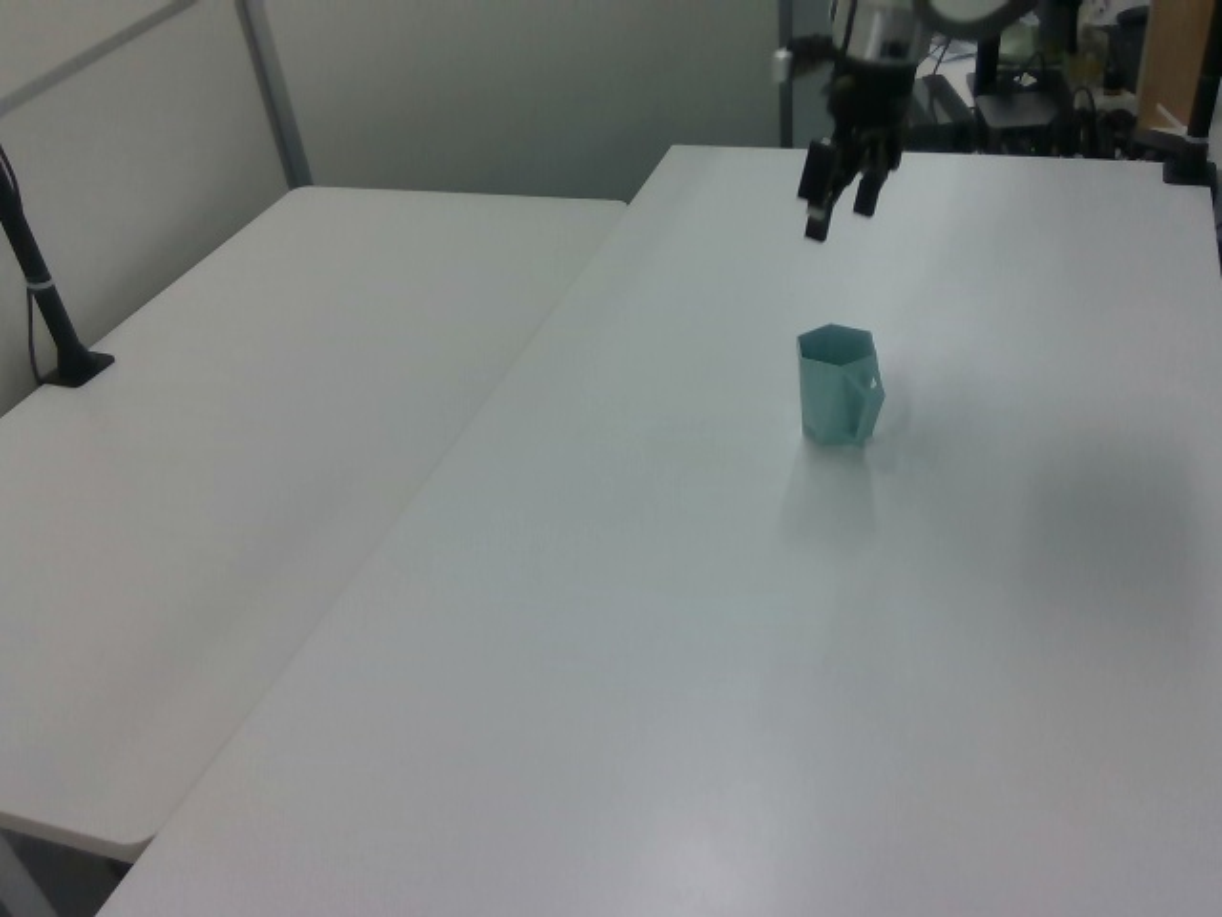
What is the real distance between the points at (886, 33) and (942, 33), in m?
0.097
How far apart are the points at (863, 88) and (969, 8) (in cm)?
16.8
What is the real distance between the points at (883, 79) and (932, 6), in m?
0.139
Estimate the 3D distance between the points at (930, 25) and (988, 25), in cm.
4.8
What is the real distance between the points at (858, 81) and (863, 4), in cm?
7.0
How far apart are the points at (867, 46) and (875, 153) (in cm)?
12.6
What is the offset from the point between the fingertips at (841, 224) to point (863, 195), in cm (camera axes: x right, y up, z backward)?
2.7, 3.3, -1.9
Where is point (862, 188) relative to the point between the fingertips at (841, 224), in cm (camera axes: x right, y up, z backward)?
2.5, 4.0, -1.7
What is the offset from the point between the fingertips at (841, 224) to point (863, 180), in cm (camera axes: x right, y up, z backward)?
2.6, 4.7, -1.2
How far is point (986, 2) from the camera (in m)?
0.889
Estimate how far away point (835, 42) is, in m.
1.061
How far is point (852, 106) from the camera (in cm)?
106.9
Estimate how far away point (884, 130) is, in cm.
112.7
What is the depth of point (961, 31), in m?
0.916
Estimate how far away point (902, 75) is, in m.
1.062
